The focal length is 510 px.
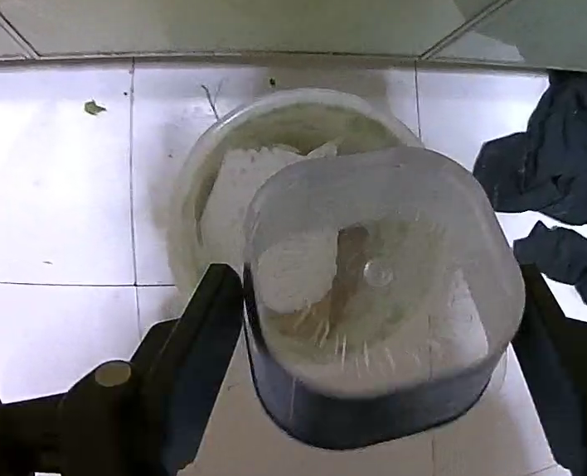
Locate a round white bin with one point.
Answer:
(217, 160)

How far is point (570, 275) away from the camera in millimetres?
511

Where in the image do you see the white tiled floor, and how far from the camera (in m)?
(26, 209), 0.407 m

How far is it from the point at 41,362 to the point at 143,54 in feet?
0.95

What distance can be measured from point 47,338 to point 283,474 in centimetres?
24.8

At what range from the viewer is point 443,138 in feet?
1.52

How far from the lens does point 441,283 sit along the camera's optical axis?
0.09m

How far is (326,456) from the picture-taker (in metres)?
0.47

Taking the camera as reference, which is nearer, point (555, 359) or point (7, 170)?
point (555, 359)

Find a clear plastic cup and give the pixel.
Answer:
(383,276)

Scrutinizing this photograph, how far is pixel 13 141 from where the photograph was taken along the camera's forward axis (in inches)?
15.81

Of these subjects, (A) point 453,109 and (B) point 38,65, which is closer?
(B) point 38,65

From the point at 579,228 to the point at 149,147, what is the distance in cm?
45.7

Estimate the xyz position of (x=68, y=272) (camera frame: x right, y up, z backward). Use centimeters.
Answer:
(-19.6, -3.6, -41.6)

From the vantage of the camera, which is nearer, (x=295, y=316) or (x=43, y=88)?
(x=295, y=316)

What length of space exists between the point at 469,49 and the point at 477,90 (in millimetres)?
65

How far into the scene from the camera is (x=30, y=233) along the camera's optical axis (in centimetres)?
40.9

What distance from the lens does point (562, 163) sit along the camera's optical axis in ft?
1.56

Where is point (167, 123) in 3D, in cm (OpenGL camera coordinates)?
(-11.0, 9.4, -42.3)

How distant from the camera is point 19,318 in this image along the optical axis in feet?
1.34
